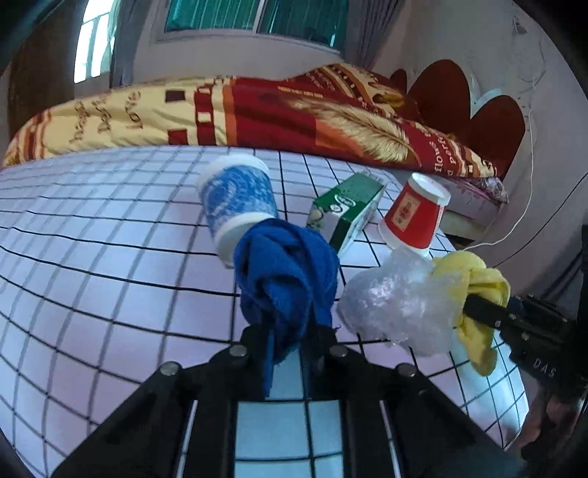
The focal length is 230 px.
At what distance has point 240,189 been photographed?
0.164 metres

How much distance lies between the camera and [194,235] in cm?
20.1

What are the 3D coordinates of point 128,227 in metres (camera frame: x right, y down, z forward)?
(-0.164, -0.024, 0.189)

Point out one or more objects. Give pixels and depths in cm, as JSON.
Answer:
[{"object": "checked tabletop", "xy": [110, 257], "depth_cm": 15.8}, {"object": "blue cup", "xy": [235, 199], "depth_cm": 15.9}]

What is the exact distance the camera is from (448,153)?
489mm

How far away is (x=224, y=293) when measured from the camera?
6.36 inches

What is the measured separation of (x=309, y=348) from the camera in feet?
0.282

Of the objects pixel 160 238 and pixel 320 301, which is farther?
pixel 160 238

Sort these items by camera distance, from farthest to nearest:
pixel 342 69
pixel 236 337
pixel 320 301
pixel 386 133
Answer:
pixel 342 69
pixel 386 133
pixel 236 337
pixel 320 301

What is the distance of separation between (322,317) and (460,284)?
0.383ft

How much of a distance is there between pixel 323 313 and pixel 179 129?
1.426 ft

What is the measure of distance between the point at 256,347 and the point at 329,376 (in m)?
0.030

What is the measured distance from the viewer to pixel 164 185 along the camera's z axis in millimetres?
254

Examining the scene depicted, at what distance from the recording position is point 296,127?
39.6 centimetres

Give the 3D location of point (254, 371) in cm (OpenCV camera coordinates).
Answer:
(-1.2, 4.3, 7.1)

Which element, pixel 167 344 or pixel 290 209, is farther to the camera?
pixel 290 209

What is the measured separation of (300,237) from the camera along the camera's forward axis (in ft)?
0.350

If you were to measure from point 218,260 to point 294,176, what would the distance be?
0.199 metres
